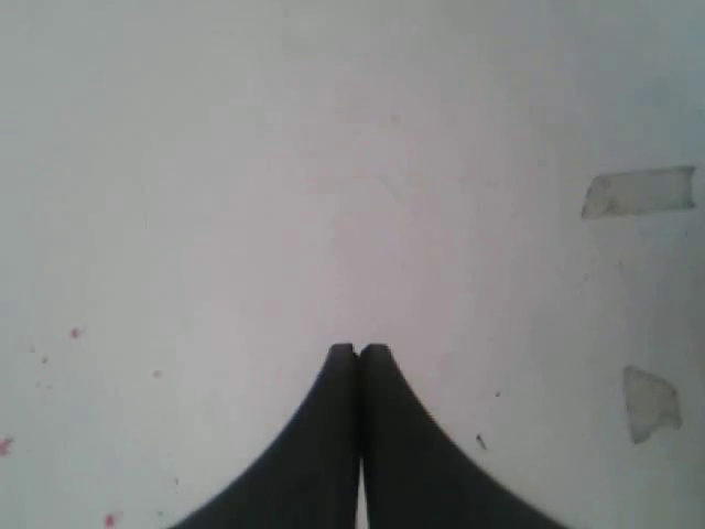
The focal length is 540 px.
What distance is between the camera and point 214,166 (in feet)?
0.88

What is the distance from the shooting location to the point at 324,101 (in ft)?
0.89

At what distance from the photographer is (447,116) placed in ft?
0.87

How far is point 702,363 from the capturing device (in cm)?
23.5

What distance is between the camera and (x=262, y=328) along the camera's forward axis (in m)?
0.25

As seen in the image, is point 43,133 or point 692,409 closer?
point 692,409

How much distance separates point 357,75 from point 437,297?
0.12 metres

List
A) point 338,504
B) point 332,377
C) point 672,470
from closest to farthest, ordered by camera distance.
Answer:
1. point 338,504
2. point 332,377
3. point 672,470

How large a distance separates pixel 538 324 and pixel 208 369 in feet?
0.49

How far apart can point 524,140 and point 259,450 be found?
7.40 inches

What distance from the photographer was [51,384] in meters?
0.26

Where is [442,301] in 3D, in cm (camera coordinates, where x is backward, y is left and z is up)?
(-24.8, -4.2, -2.8)

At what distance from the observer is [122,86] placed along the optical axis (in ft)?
0.92

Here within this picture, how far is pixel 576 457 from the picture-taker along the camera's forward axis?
0.23m

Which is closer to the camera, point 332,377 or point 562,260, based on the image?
point 332,377

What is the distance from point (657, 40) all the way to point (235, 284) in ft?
0.77

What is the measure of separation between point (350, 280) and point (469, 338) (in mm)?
60

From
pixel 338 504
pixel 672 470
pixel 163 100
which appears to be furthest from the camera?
pixel 163 100

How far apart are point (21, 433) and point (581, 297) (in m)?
0.26

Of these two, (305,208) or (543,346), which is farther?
(305,208)

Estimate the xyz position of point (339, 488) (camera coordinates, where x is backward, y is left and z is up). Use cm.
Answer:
(-6.8, 0.1, -3.1)

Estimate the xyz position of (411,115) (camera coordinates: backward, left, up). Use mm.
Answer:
(-266, -30, 61)

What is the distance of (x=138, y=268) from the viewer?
10.33 inches
